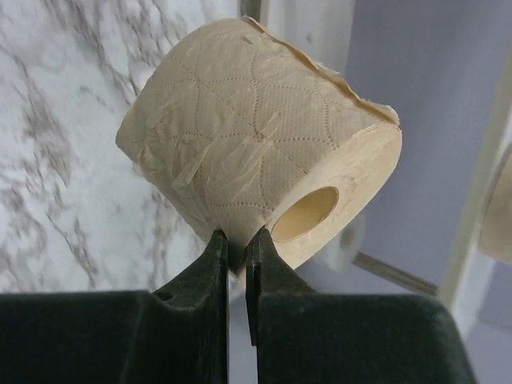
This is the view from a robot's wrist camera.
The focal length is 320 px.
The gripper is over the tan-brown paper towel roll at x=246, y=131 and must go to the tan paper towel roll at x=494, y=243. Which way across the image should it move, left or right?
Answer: right
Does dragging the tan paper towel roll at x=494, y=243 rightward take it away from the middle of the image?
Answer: yes
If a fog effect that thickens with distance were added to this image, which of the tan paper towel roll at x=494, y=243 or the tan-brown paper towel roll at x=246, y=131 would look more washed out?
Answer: the tan paper towel roll
